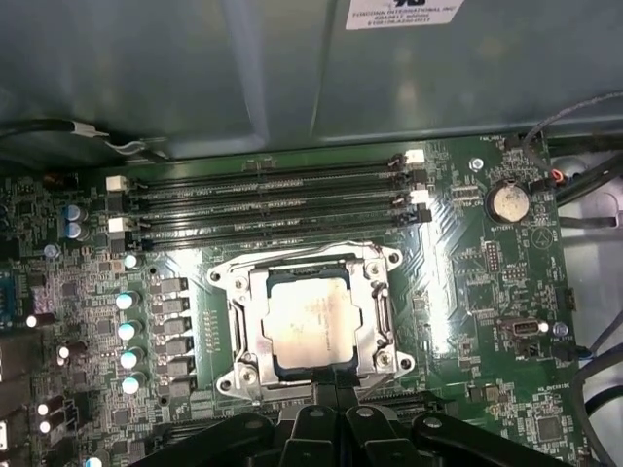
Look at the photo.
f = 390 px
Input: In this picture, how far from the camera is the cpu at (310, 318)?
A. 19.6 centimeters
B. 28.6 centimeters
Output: A.
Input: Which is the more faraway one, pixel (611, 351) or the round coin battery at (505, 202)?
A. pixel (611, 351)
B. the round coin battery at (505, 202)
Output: B.
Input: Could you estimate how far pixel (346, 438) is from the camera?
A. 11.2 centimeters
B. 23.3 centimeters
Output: A.
